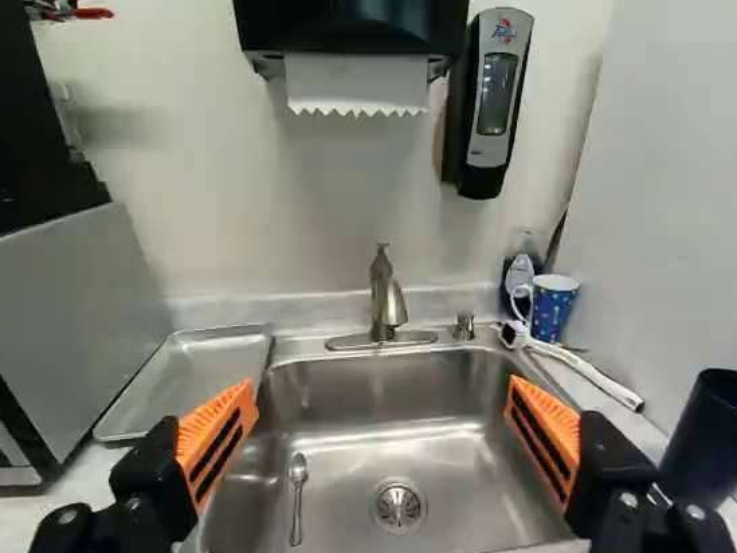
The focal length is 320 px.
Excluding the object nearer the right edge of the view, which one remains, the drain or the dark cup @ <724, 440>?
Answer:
the drain
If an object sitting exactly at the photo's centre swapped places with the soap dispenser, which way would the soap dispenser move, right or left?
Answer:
left
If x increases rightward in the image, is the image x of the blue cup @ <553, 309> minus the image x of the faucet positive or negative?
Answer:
positive
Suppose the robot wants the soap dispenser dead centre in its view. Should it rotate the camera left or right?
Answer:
right
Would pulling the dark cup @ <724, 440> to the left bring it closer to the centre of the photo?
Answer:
yes
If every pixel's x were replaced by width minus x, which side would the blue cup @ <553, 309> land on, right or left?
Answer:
left
